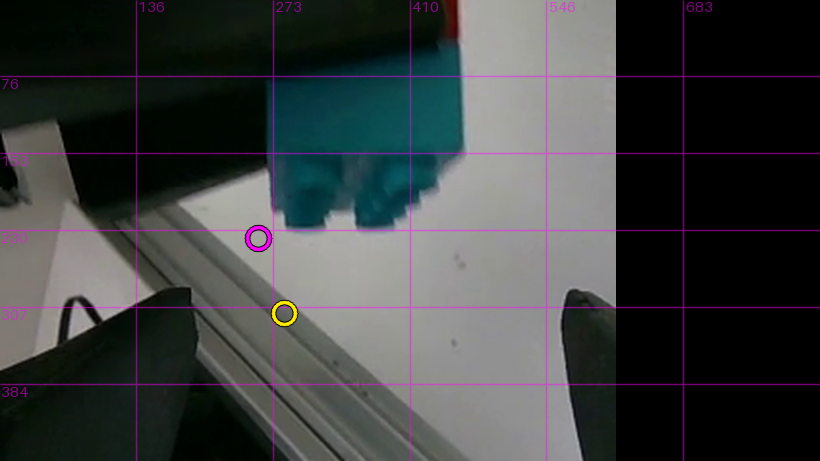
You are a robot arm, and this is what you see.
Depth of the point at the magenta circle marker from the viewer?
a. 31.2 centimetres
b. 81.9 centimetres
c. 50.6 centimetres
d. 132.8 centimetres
c
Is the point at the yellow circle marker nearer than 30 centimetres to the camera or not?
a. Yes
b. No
b
